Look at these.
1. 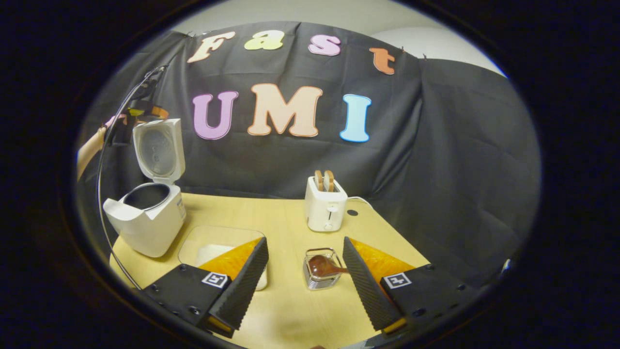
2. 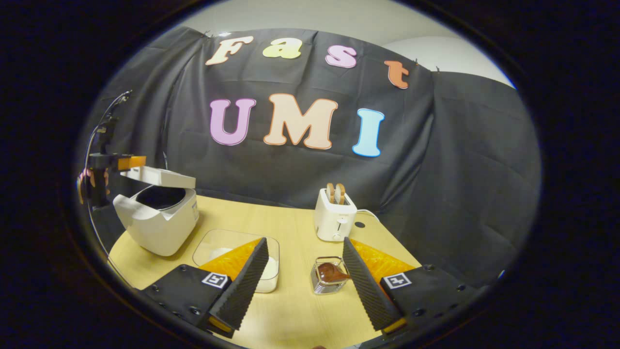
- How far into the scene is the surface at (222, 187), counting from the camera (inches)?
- 31.8 inches
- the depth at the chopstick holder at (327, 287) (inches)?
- 10.7 inches
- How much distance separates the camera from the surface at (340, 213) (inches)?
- 19.9 inches
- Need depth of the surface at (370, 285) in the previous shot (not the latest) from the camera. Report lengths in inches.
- 2.7 inches
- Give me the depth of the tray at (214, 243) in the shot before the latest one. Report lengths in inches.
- 14.7 inches
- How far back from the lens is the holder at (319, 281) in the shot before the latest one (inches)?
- 10.2 inches
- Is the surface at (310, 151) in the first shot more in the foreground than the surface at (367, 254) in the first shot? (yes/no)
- no
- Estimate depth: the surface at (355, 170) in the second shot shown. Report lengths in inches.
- 33.1 inches
